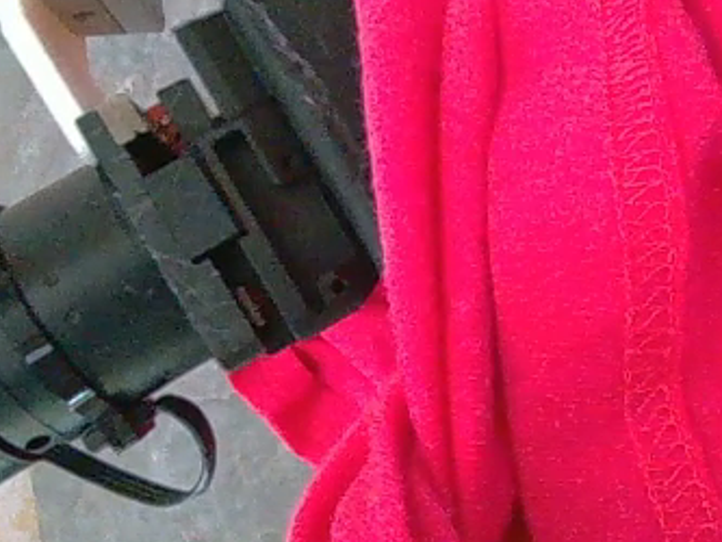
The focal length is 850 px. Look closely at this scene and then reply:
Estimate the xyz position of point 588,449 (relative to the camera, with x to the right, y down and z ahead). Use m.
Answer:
(0.026, 0.020, 0.093)

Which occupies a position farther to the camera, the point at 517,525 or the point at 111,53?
the point at 111,53

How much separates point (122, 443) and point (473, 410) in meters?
0.142

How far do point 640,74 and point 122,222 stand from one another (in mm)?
127

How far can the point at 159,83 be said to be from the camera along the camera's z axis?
1.682 ft

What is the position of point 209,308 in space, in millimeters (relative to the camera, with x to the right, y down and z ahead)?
(-29, 7, 170)

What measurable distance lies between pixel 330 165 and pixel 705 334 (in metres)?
0.083

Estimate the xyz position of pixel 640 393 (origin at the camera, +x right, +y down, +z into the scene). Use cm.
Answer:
(3.2, 1.4, 9.3)

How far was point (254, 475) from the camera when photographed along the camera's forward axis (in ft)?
1.504

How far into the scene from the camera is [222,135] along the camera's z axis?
167 millimetres

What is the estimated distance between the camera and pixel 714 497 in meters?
0.091

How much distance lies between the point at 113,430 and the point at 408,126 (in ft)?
0.445

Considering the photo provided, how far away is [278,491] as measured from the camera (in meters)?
0.442

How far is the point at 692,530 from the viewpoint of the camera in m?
0.091

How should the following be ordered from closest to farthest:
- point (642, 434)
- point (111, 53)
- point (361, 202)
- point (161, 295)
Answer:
point (642, 434)
point (361, 202)
point (161, 295)
point (111, 53)

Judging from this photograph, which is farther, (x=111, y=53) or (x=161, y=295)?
(x=111, y=53)

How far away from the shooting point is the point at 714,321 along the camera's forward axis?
10.2 centimetres

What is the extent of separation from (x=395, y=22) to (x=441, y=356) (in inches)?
1.73

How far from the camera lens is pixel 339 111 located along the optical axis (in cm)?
15.9

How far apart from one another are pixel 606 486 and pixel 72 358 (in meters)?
0.136

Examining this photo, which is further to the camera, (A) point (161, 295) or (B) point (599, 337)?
(A) point (161, 295)

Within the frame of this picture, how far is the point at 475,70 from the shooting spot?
0.104m

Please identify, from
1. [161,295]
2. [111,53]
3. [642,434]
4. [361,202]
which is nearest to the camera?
[642,434]
